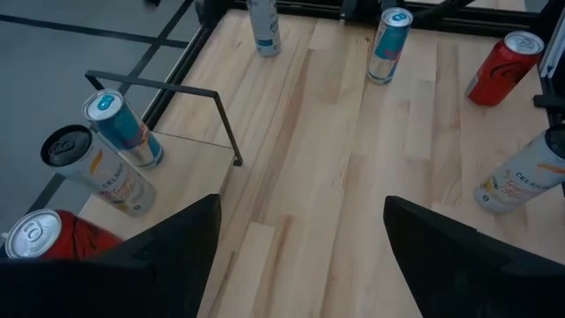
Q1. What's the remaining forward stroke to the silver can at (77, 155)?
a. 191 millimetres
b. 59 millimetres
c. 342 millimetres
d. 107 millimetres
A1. a

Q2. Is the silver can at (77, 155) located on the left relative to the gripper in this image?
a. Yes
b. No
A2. a

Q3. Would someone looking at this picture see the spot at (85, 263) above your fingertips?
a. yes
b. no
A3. b

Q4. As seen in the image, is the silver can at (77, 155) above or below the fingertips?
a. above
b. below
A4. a

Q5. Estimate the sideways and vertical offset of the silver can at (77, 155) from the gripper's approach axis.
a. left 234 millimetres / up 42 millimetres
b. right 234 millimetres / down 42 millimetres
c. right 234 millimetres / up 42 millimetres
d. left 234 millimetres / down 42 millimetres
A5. d

